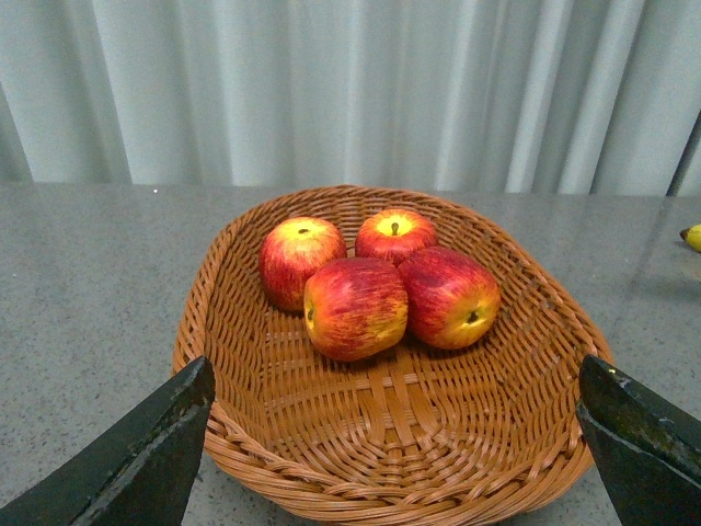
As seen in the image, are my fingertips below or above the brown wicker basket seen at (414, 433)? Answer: In the image, the fingertips are above the brown wicker basket seen at (414, 433).
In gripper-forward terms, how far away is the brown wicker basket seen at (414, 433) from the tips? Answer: Close to 93 mm.
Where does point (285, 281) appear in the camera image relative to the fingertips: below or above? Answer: In the camera image, point (285, 281) is above the fingertips.
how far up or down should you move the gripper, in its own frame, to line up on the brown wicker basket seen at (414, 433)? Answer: Shift 138 mm down.
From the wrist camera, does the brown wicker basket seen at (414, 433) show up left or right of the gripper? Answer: The answer is right.
